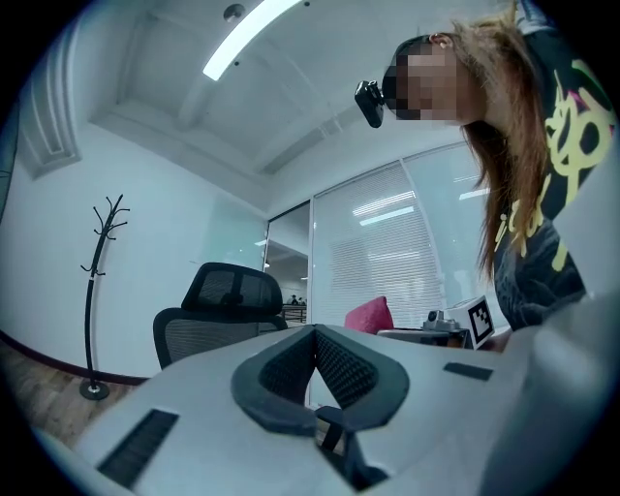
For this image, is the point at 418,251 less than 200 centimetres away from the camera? yes
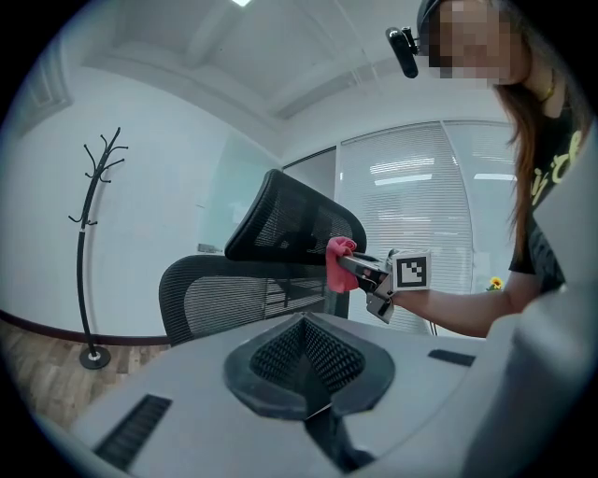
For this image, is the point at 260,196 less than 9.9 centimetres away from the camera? no
